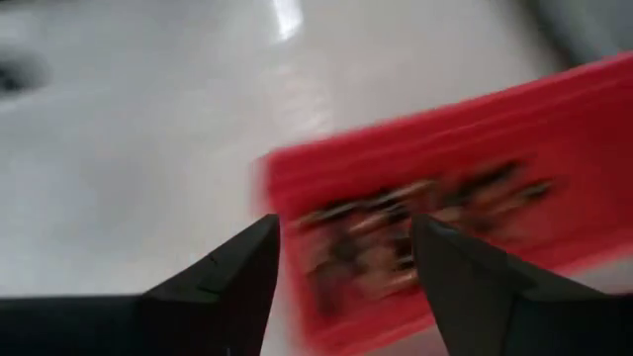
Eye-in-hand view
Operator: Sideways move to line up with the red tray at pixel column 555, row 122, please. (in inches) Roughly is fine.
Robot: 7 to the right
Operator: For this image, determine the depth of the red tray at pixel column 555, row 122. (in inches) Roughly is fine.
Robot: 10
